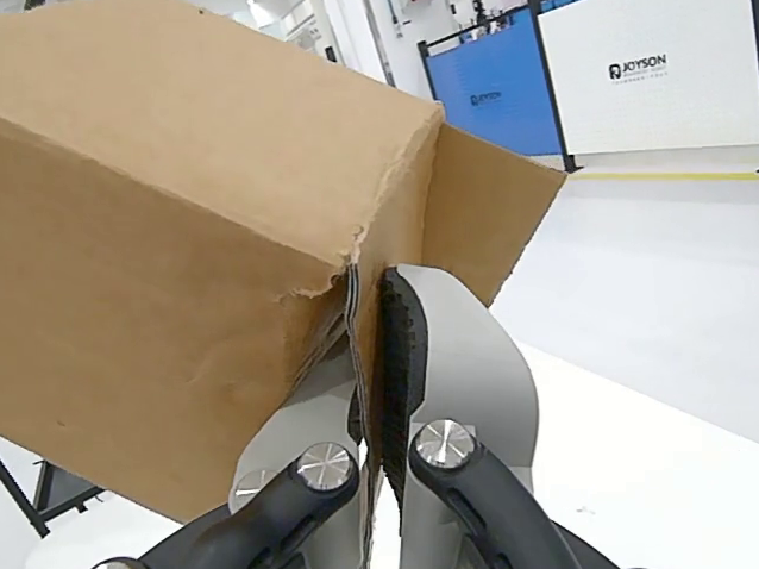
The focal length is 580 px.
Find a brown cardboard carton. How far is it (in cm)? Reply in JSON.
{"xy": [136, 206], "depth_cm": 8.6}
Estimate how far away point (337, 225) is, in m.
0.091
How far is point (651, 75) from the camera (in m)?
3.160
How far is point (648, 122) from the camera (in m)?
3.293
